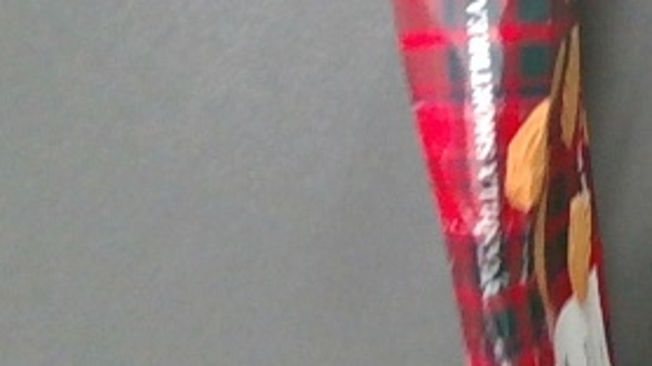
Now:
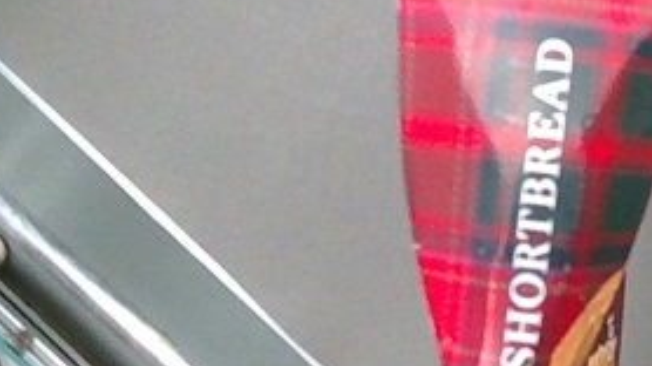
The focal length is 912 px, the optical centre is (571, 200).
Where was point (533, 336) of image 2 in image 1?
moved
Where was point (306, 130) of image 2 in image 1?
[7, 235]
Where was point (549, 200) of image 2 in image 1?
moved
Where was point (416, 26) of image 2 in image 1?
moved
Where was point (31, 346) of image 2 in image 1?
out of view
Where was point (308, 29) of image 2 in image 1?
out of view
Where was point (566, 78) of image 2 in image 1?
moved
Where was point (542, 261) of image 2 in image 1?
moved
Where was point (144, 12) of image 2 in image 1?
out of view
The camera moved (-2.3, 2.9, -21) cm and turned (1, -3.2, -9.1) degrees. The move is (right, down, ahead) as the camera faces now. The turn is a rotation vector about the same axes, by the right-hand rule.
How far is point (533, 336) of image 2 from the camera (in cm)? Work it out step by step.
In image 1: it moved, so can't triangulate
Estimated depth ≈ 10.9 cm
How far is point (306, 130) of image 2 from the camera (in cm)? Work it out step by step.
In image 1: (7, 235)
Lens distortion: small
Corrected for the turn = (7, 235) rotated by (-1, 3.2, 9.1) degrees = (75, 167)
Shift in x = 75 - 306 = -231 px
Pixels from centre = 75 - 571 = -496 px
Depth = (focal length · move right - pixels from centre · move ahead) / shift = (912 · (-2.3) - (-496) · (-21)) / (-231) = (-2097.6 - 10416) / (-231) = -12513.6 / (-231) = 54.2 cm
